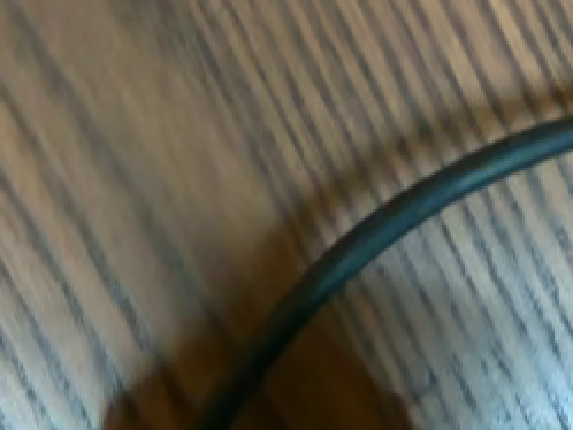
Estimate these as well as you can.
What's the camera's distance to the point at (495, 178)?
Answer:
~9.7 centimeters
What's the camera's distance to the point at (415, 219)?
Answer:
~9.7 centimeters
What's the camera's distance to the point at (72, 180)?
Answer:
~9.8 centimeters
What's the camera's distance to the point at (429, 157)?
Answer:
~9.8 centimeters
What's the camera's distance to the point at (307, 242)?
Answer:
~9.8 centimeters
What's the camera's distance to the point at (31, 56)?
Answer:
~9.8 centimeters
